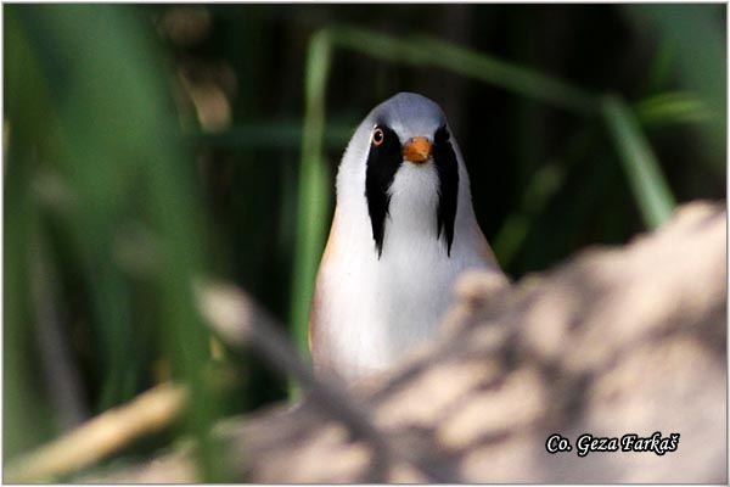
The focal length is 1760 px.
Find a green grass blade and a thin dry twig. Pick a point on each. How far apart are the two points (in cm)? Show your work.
Green grass blade: pixel (310, 190), depth ≈ 43.9 cm
Thin dry twig: pixel (101, 436), depth ≈ 32.7 cm
Offset in the image plane ≈ 6.0 cm
Depth offset = 43.9 - 32.7 = 11.2 cm
Total distance = √(offset in the image plane² + depth offset²) = √(6.0² + 11.2²) = 12.7 cm
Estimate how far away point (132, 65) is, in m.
0.24
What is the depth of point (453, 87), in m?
0.54
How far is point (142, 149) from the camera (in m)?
0.24
